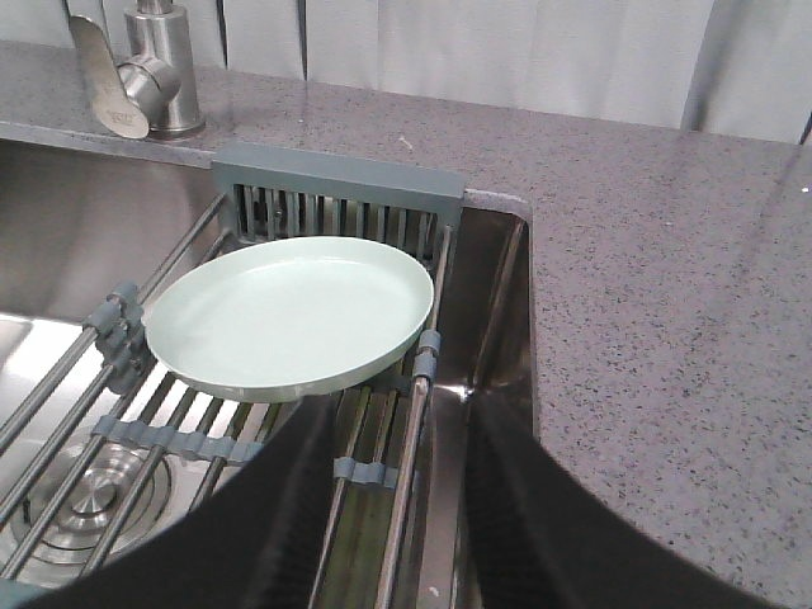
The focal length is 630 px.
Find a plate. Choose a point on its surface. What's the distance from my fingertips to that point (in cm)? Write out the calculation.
Where the fingertips would meet: pixel (404, 440), depth ~ 12.0 cm
Plate: pixel (286, 320), depth ~ 42.5 cm
Forward = object depth - fingertip depth = 42.5 - 12.0 = 30.5 cm
Right of the fingertips ~ -8.0 cm
Down from the fingertips ~ -0.5 cm
Total distance = sqrt(forward**2 + right**2 + down**2) = sqrt(30.5**2 + (-8.0)**2 + (-0.5)**2) = 31.5 cm
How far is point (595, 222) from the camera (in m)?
0.452
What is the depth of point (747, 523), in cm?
25.6
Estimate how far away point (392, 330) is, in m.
0.402
